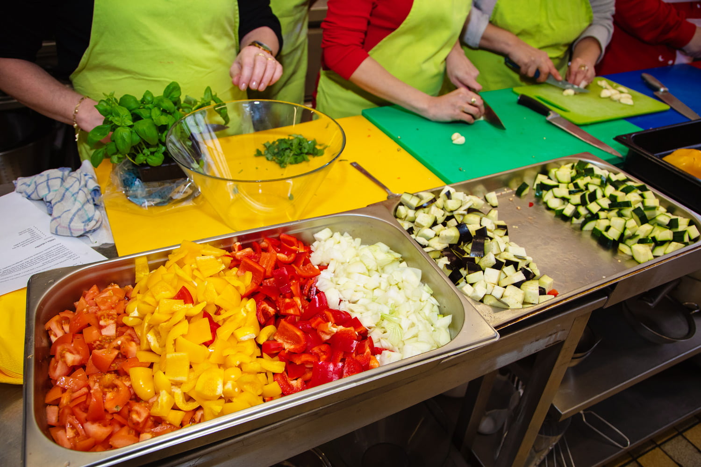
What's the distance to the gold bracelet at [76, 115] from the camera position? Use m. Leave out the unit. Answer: 0.806
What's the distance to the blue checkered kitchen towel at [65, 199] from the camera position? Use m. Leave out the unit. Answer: 0.735
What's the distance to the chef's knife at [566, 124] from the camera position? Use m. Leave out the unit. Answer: 1.050
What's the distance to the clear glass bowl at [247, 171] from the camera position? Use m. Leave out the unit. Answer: 0.832
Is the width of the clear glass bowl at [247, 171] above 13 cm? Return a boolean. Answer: true
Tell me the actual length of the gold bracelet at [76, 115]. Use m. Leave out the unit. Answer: 0.066
